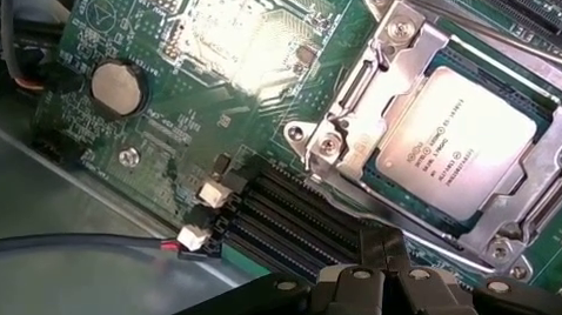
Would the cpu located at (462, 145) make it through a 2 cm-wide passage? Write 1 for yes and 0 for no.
0
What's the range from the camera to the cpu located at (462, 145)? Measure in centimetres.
14.9 cm
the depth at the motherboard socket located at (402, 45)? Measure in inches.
5.8 in
